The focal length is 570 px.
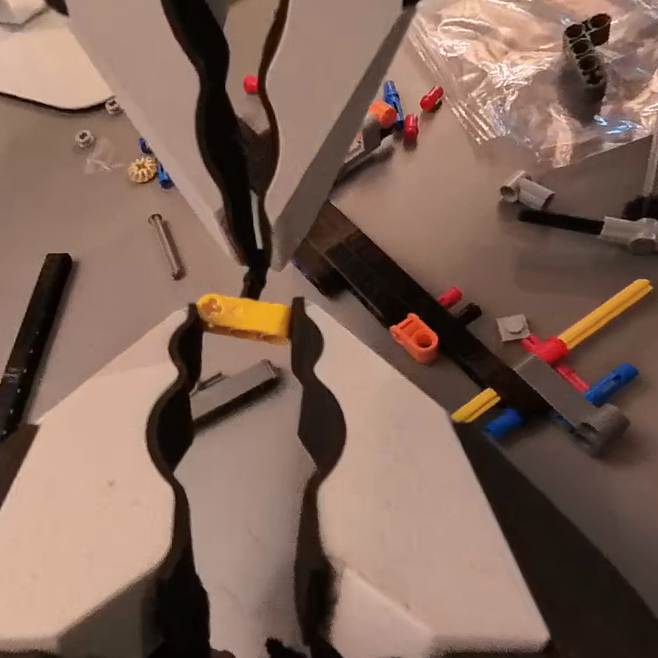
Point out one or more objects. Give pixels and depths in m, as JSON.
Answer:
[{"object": "yellow beam", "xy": [245, 317], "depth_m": 0.133}, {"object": "black bar", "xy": [30, 351], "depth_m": 0.192}, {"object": "plastic bag", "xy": [588, 60], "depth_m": 0.225}]

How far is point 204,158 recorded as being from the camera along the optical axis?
114 millimetres

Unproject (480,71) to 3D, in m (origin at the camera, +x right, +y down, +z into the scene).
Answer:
(0.057, -0.100, 0.242)

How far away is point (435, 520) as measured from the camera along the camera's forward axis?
7.8 cm

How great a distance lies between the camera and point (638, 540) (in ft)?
0.497

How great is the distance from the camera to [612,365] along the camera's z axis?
0.176 metres

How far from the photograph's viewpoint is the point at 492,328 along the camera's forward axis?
186 mm

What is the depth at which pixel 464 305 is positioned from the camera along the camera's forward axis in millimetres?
191

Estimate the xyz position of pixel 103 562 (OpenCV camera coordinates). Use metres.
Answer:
(-0.028, 0.029, 0.065)

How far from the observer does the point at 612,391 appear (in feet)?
0.536

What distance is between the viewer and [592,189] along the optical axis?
0.208 meters
